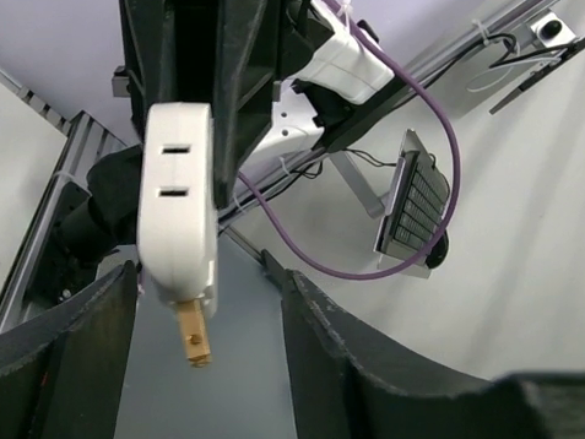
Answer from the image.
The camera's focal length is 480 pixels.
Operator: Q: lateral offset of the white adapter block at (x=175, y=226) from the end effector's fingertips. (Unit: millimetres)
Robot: 6 mm to the left
